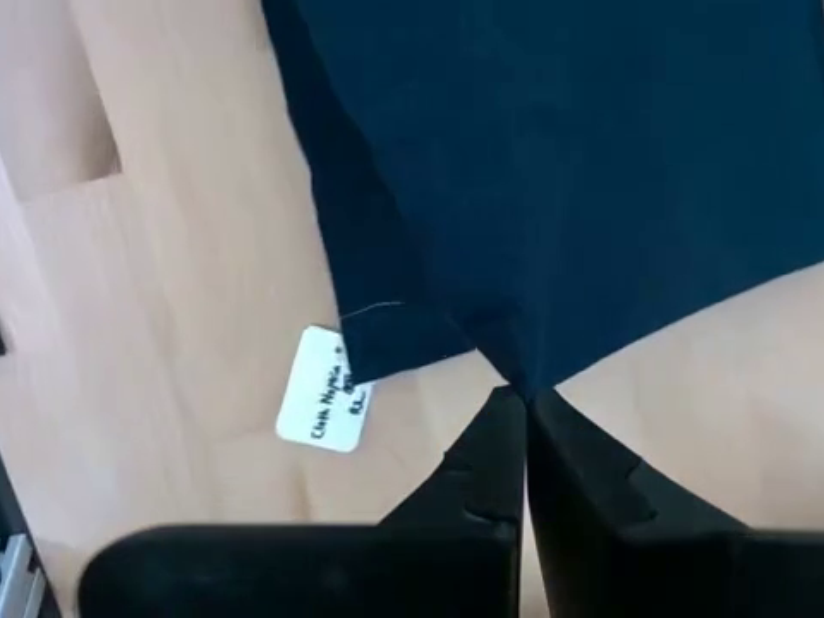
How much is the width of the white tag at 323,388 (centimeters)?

around 3.6 centimeters

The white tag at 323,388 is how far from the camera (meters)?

around 0.242 meters

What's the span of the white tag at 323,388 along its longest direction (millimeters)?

around 51 millimeters

